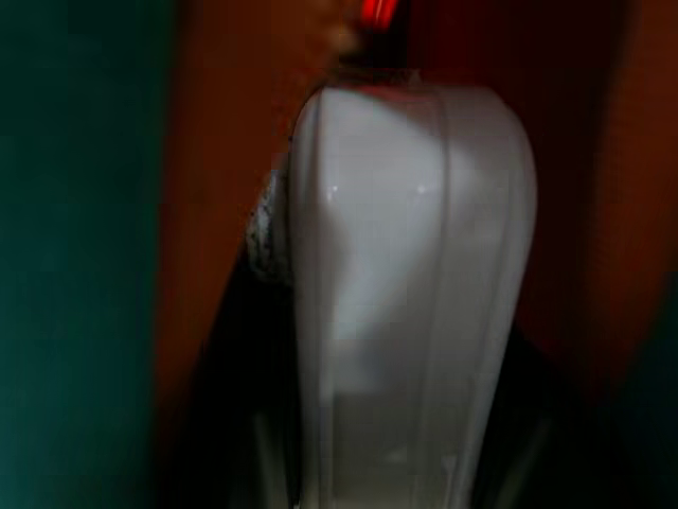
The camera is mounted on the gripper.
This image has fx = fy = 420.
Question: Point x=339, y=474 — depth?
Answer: 0.064 m.

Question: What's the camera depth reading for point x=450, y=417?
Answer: 0.061 m.

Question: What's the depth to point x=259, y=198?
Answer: 0.063 m.

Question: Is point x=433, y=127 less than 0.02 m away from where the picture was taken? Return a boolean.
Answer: False

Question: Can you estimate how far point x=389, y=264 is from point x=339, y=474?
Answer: 0.034 m.

